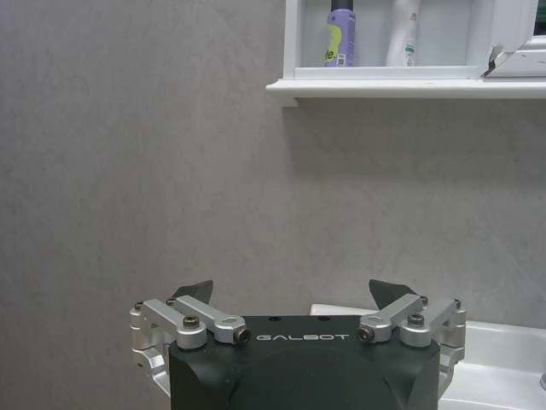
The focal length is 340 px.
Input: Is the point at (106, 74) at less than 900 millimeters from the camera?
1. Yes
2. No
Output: 1.
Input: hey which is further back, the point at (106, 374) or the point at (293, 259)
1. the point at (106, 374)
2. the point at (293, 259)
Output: 1.
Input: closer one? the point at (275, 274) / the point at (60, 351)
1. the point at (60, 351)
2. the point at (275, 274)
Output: 2.
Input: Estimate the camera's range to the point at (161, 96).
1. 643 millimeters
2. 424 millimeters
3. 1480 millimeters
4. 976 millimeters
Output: 1.
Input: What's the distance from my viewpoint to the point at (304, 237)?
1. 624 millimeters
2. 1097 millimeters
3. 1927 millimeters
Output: 1.
